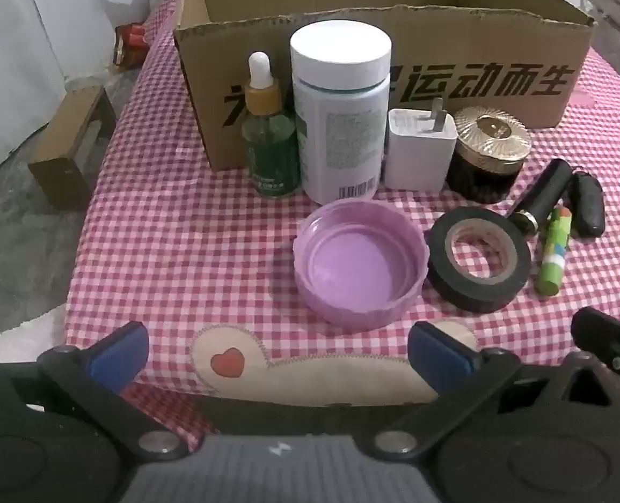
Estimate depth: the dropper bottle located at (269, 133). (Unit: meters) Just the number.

0.229

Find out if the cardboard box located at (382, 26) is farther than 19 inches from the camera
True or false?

false

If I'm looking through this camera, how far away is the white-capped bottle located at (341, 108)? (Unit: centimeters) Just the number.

19.6

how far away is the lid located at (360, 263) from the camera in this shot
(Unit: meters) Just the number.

0.236

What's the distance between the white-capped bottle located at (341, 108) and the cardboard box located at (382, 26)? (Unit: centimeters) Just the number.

6.6

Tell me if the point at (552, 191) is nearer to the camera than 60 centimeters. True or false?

true

